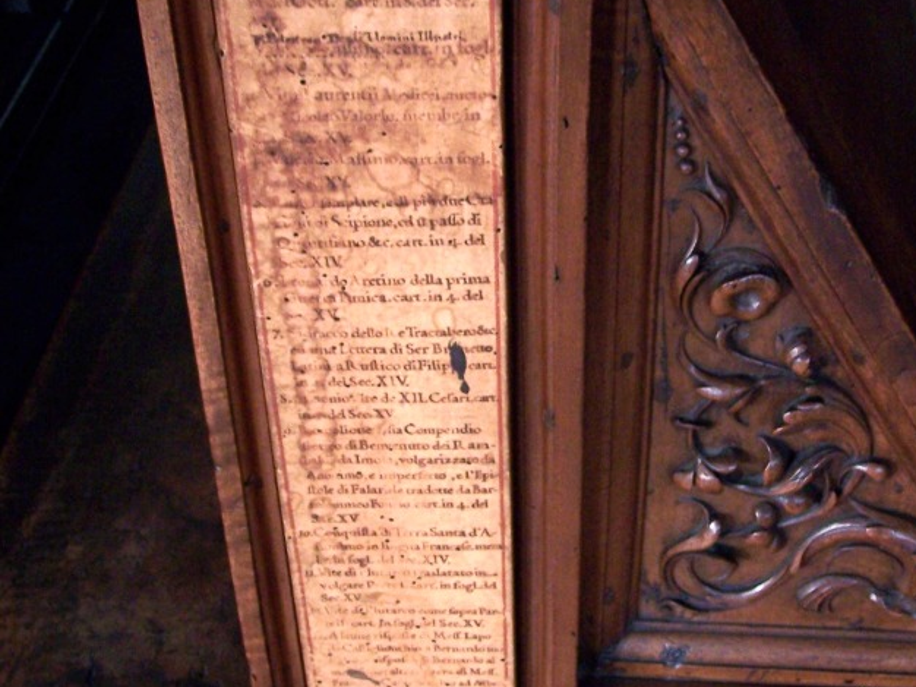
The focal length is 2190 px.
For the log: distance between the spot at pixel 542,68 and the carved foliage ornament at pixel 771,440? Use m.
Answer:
0.31 metres
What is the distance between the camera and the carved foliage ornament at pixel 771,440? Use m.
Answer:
1.35 metres
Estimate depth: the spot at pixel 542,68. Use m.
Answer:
1.17 metres
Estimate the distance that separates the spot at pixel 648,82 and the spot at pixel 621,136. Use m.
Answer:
0.04 metres
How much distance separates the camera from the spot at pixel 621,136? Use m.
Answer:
1.23 metres
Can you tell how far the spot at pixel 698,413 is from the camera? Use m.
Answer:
1.34 metres
